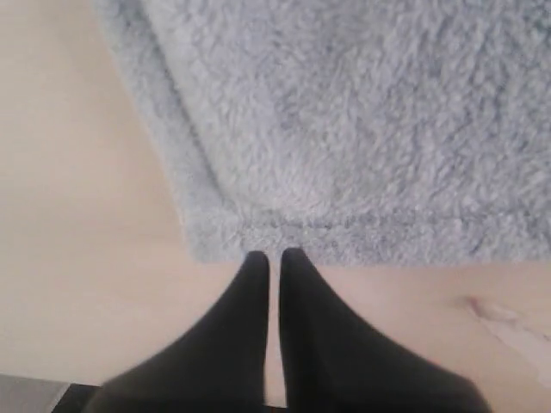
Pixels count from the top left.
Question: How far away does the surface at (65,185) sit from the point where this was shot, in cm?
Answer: 16.5 centimeters

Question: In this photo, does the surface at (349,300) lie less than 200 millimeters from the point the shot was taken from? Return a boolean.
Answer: true

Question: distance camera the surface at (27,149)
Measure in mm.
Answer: 160 millimeters

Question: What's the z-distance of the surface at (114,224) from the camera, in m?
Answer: 0.170 meters

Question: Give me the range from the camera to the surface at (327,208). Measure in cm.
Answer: 13.0 centimeters

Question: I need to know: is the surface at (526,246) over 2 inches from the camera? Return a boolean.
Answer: true

